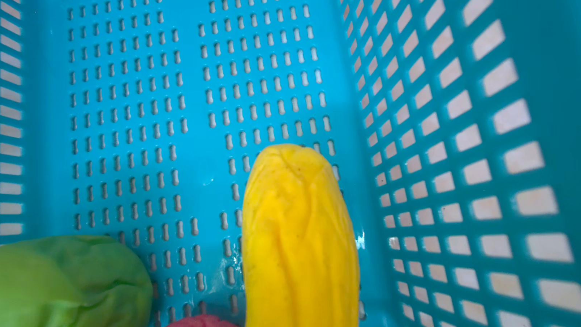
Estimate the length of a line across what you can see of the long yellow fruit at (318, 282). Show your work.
True size ≈ 3.3 cm
Endpoints: (245, 282), (358, 282)
Apparent size = 358 - 245 = 113 px
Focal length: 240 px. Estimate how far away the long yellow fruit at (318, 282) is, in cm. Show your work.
Depth = focal length * true size / apparent size = 240 * 3.3 / 113 = 7.0 cm
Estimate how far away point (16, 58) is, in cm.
14.9
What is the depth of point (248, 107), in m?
0.158
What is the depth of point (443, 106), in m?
0.083
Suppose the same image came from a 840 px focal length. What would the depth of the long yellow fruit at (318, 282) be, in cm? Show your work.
Depth = focal length * true size / apparent size = 840 * 3.3 / 113 = 24.5 cm
